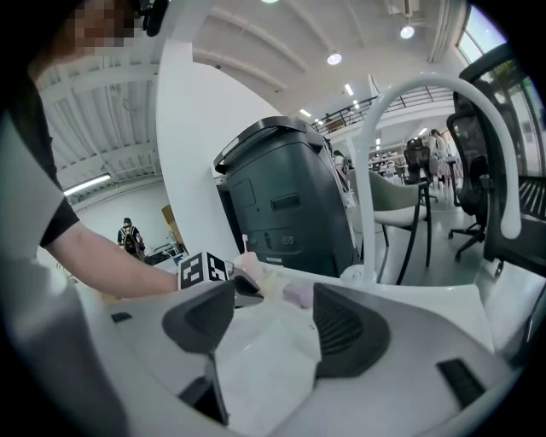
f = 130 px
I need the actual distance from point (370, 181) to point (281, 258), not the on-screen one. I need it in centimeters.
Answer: 63.5 centimeters
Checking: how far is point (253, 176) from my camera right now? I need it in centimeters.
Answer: 54.3 centimeters
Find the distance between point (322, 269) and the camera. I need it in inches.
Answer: 20.4 inches
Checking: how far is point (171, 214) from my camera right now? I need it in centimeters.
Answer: 129.6 centimeters
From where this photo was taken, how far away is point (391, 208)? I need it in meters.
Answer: 0.589 meters
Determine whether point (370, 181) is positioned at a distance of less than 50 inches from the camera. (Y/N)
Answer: Y
